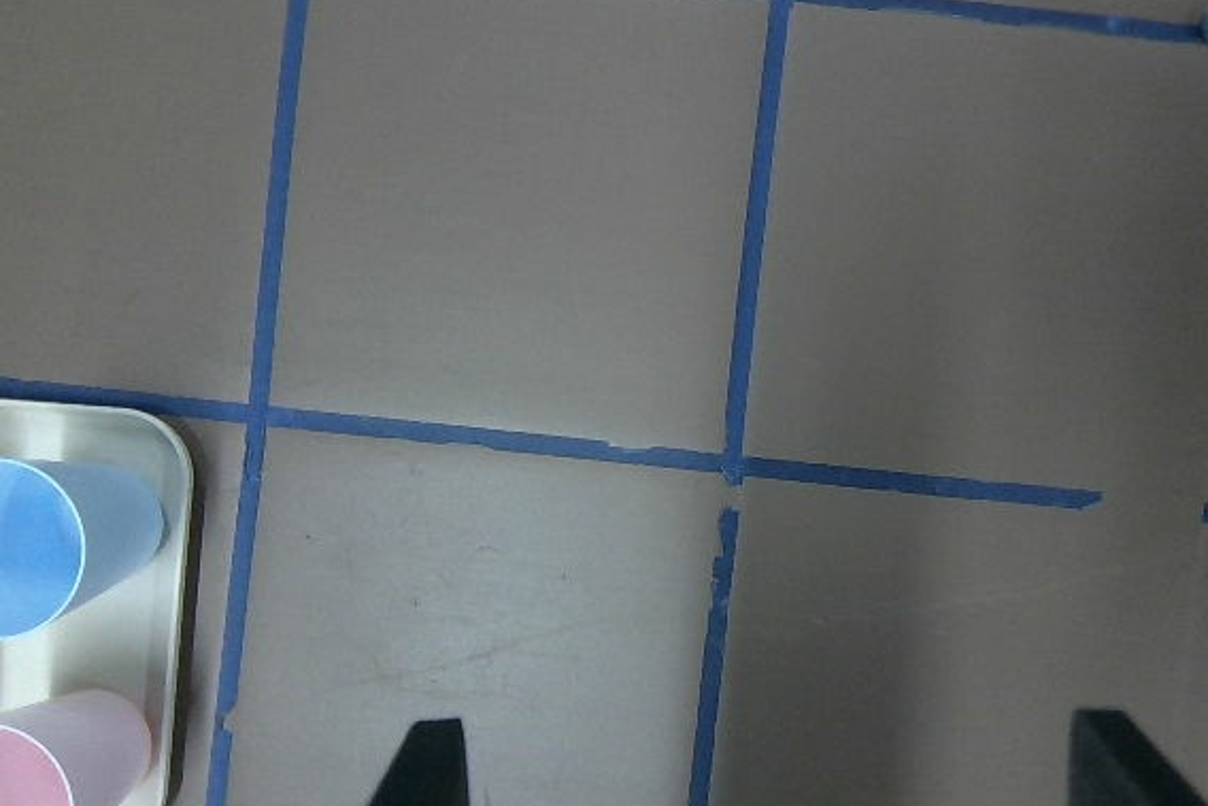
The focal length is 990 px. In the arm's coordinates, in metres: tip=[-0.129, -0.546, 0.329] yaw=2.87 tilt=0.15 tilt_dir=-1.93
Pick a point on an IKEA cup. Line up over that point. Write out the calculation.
IKEA cup: at (81, 526)
Spot straight below the gripper: (710, 525)
Offset right in the image: about -0.264 m
Offset up in the image: about 0.014 m
Image right, in the arm's axes = (cos(yaw), sin(yaw)) = (cos(2.87), sin(2.87)) = (-0.963, 0.268)
Image up, in the arm's axes = (-sin(yaw), cos(yaw)) = (-0.268, -0.963)
Move = offset right * image right + offset up * image up = -0.264 * (-0.963, 0.268) + 0.014 * (-0.268, -0.963) = (0.250, -0.084) m
Target = tip + move = (-0.129, -0.546) + (0.250, -0.084) = (0.121, -0.630) m
Distance to move = sqrt(0.250^2 + (-0.084)^2) = 0.264 m
Lined up before the move (within 0.02 m)? 0.264 >= 0.02, so no
